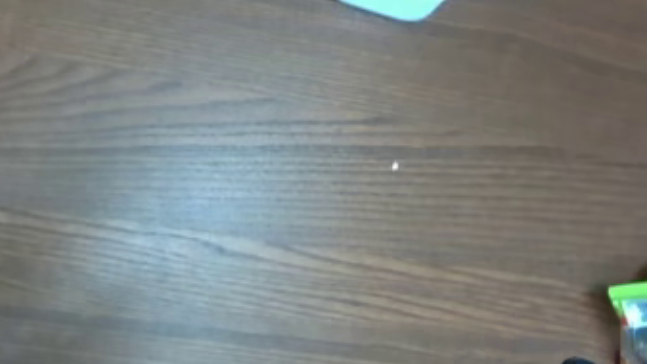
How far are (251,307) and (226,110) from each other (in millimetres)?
160

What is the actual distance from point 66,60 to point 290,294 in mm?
258

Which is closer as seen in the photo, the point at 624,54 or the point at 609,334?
the point at 609,334

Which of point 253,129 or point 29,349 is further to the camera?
point 253,129

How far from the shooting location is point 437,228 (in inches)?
22.11

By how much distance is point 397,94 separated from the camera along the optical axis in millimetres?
565

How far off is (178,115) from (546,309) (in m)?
0.364

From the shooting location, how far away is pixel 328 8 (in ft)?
1.811

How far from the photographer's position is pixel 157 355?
46.1 cm

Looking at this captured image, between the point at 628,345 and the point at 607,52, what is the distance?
275 mm

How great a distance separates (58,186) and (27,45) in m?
0.115

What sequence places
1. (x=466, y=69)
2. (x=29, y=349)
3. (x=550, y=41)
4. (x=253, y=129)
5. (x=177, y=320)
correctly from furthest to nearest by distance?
(x=550, y=41) → (x=466, y=69) → (x=253, y=129) → (x=177, y=320) → (x=29, y=349)

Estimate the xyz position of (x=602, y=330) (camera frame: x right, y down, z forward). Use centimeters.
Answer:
(24.4, 13.2, 60.8)

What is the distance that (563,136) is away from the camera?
62.2cm

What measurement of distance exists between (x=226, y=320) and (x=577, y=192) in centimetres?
34.7

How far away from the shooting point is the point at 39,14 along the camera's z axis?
1.508 ft

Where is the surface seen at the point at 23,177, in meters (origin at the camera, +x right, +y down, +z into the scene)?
(-0.226, -0.004, 0.441)

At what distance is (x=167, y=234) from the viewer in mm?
475

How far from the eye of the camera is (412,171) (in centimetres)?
56.1

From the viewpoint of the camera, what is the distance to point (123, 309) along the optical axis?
0.456m

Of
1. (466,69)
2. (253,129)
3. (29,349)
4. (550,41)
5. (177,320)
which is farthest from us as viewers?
(550,41)

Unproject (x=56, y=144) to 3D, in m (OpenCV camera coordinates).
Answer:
(-0.205, -0.029, 0.452)

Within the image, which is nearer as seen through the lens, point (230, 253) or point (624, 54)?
point (230, 253)
